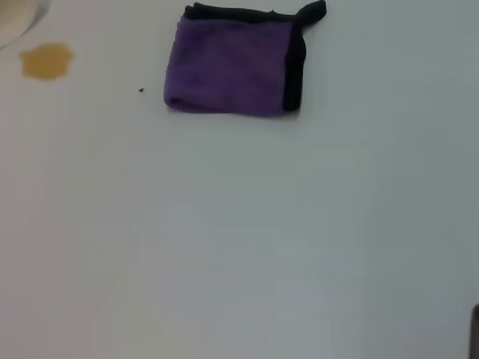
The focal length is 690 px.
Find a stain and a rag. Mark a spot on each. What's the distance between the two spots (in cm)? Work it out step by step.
Stain: pixel (46, 61), depth ≈ 59.7 cm
Rag: pixel (237, 65), depth ≈ 58.0 cm
Gap in the image plane ≈ 16.5 cm
Depth gap = 59.7 − 58.0 = 1.7 cm
Straight-line distance = √(gap in the image plane² + depth gap²) = √(16.5² + 1.7²) = 16.6 cm
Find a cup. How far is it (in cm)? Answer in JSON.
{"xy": [4, 2], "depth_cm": 62.0}
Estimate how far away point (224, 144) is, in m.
0.558
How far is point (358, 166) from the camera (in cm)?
54.9
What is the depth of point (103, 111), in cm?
57.2
